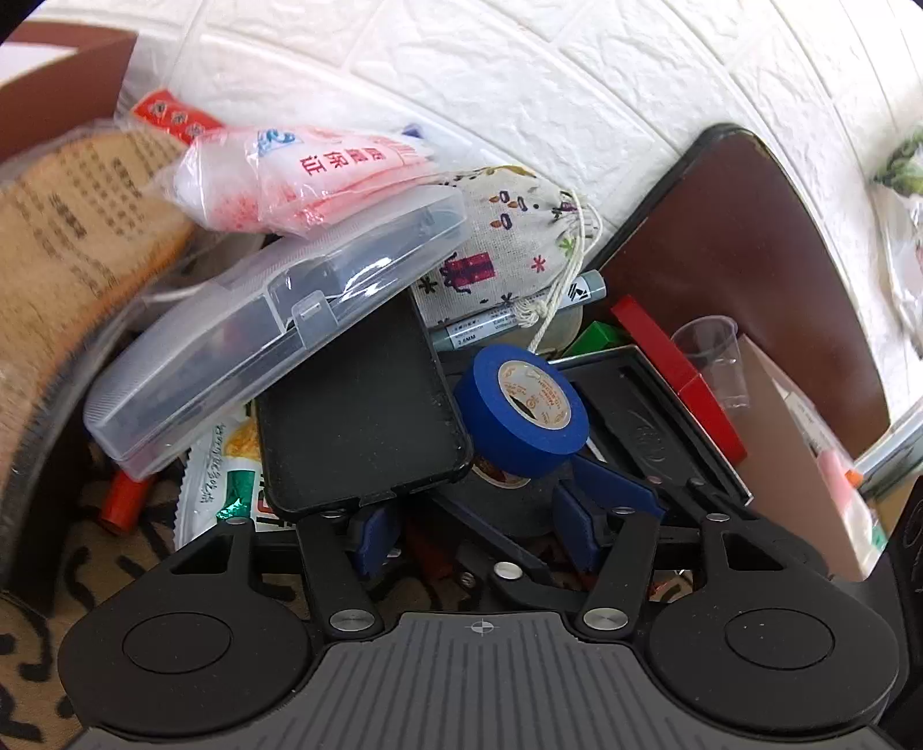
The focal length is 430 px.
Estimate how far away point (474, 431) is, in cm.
15.8
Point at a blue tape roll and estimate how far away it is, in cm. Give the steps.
Position in the image: (517, 443)
Endpoints: (467, 371), (571, 455)
Size in the image = √((571 − 467)² + (455 − 371)²) = 134 px
Actual size ≈ 5.0 cm
Depth = focal length × actual size / size in the image = 430 × 5.0 / 134 = 16.0 cm
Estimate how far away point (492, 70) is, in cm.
19.9
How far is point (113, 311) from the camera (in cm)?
10.2
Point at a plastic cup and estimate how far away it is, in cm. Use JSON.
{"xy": [706, 340], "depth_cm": 32.0}
